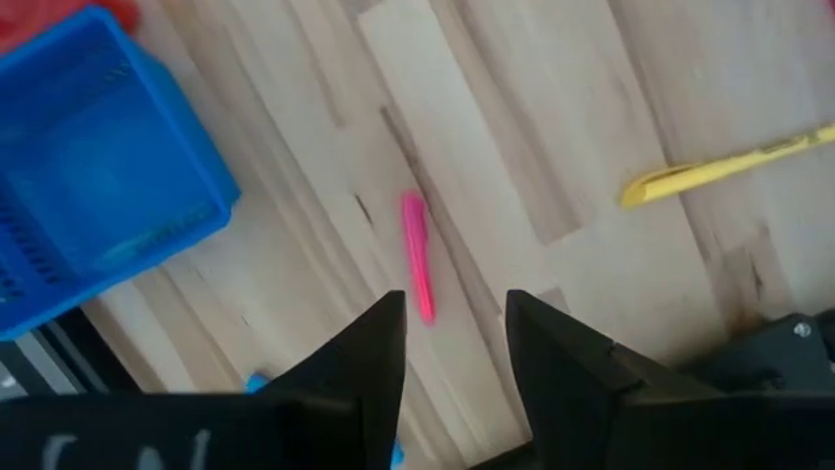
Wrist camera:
<question>Which side of the jaws is the yellow marker at <680, 178> on in the picture, left or right?</question>
<answer>right</answer>
<question>In image coordinates, is the blue bin at <120, 191> located right or left of the yellow marker at <680, 178>?</question>
<answer>left</answer>
<question>With a forward move of 7 centimeters, do the fingertips end up short of where they'd be level with the blue bin at <120, 191>? (Y/N)</question>
<answer>Y</answer>
